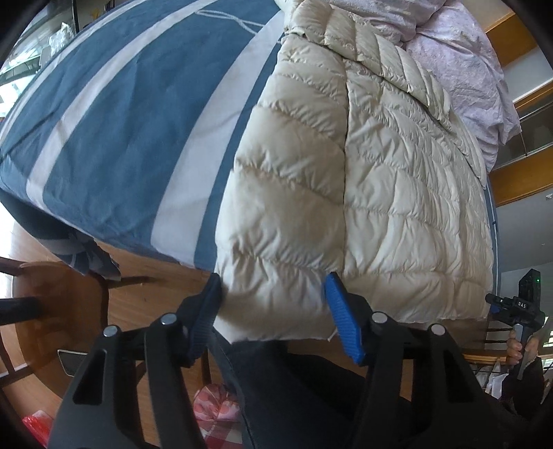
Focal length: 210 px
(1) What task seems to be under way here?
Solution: Someone seems to be spreading out or folding a quilted garment on a bed using hand-held grippers.
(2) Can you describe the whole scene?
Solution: A wide-angle view looks down on a bed with a blue and white striped cover, where a cream quilted garment is spread out and hangs over the edge. Two dark gripper fingers reach in from the bottom, and another gripper is held by a hand at the right. Pale crumpled bedding lies at the far end, and the floor is brown.
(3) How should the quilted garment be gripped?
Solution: Gently pinch its bottom hem.
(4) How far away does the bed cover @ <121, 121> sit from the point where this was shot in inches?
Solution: 4.4
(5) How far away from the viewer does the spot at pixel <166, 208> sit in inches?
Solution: 4.5
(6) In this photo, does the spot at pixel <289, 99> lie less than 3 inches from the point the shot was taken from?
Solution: Nope.
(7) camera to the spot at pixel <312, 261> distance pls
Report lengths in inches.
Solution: 4.8
